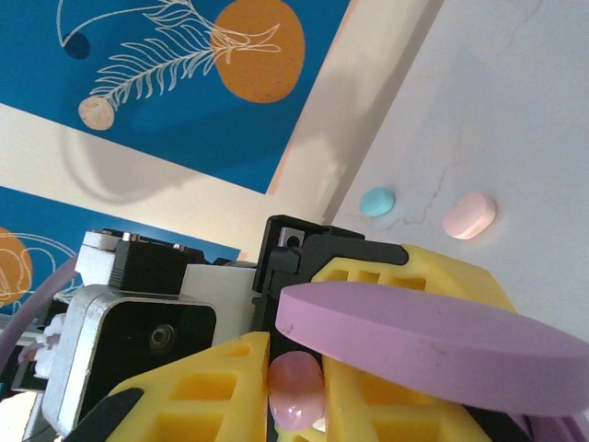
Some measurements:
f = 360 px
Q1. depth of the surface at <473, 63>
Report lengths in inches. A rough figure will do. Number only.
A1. 20

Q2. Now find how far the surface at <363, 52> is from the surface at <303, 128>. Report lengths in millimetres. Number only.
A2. 172

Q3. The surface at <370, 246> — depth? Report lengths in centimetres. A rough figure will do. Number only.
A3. 11

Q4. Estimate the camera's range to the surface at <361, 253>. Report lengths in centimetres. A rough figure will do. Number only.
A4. 11

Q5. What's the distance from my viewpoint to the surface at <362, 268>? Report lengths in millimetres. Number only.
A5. 110

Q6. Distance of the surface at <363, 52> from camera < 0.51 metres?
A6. No.

